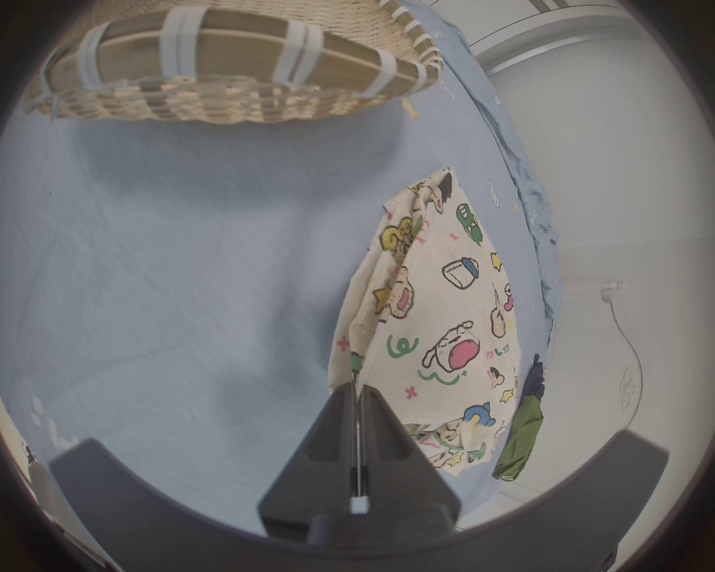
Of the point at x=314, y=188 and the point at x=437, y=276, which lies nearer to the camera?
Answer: point at x=314, y=188
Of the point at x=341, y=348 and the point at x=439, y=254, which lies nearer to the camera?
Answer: point at x=341, y=348
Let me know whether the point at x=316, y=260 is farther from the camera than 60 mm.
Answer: yes
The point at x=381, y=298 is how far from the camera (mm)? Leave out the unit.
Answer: 111
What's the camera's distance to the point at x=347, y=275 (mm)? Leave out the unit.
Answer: 115
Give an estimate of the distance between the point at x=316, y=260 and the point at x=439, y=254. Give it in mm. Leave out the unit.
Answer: 85
